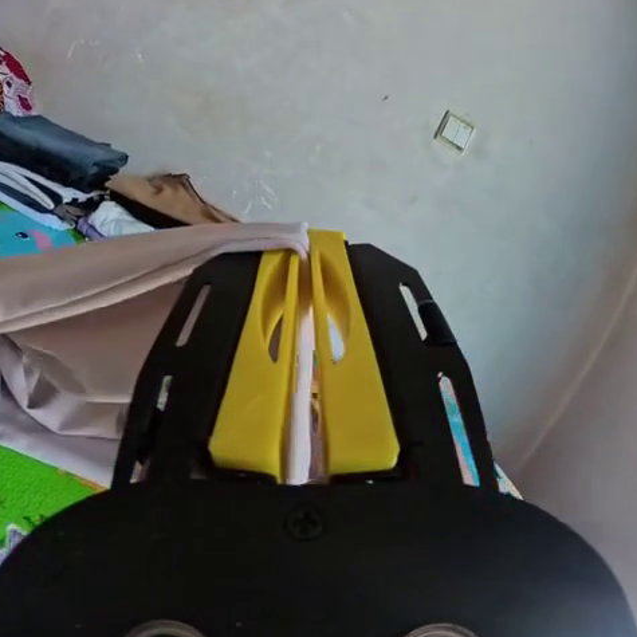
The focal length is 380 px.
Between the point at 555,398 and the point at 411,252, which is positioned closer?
the point at 411,252

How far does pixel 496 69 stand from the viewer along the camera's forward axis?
3.624 ft

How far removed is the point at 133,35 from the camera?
0.945 meters

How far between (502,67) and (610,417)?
1595mm

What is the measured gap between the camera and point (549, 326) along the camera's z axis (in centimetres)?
154.3

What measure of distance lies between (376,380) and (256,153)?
1.234 metres

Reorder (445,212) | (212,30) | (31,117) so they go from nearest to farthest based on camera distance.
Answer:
(31,117), (212,30), (445,212)

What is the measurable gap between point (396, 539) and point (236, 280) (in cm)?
6.8

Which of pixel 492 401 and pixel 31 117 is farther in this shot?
pixel 492 401

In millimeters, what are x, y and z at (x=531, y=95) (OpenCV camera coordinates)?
(846, -814, 1149)

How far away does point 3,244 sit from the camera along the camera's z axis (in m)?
0.589

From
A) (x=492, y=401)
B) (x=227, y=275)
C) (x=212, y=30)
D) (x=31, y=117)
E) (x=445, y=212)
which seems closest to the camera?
(x=227, y=275)

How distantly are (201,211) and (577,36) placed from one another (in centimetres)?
164.9

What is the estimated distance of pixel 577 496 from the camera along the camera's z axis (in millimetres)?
1466

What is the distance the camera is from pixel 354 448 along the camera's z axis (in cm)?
6.7

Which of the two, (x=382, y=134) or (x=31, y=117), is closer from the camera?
(x=31, y=117)

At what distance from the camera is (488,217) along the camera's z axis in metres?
1.314

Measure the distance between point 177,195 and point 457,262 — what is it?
1.023m

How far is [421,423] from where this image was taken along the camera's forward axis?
2.76 inches

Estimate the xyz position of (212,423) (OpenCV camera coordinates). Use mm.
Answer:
(-19, 20, 69)

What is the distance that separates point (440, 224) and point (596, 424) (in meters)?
1.257

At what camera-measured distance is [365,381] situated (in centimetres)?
7.6

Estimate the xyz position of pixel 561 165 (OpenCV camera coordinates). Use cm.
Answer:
(100.2, -57.1, 126.4)
